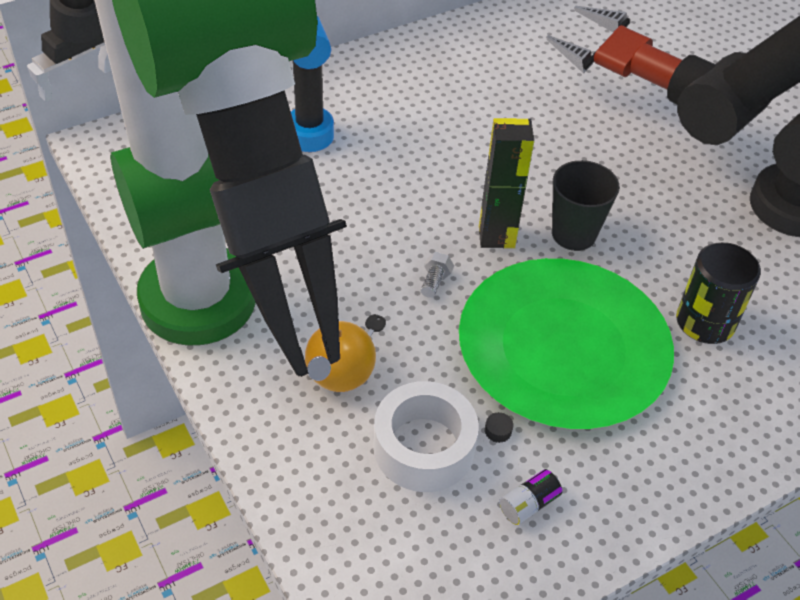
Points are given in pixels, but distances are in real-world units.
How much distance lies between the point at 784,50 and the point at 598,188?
276mm

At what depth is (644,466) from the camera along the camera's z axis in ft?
3.85

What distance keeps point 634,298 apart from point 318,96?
499 mm

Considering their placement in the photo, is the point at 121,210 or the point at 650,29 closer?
the point at 121,210

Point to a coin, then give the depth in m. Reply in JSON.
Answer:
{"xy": [319, 368], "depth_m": 0.828}

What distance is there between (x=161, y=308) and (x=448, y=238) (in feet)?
1.25

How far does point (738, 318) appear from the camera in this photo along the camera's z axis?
125.7 cm

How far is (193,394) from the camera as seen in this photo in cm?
121.1

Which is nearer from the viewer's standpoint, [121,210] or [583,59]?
[121,210]

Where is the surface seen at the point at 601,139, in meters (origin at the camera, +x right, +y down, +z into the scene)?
(0.290, -0.231, 1.522)

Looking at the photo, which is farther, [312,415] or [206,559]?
[206,559]

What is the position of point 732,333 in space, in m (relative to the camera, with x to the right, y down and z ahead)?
(0.403, 0.041, 1.281)

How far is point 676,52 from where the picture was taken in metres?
1.66

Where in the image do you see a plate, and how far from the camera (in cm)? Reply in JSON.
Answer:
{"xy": [566, 343], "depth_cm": 127.4}

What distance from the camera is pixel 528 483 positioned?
1118 mm

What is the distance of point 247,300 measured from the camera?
126.1 centimetres

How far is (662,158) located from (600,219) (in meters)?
0.23

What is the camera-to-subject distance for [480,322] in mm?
1279

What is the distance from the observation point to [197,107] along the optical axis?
729 millimetres
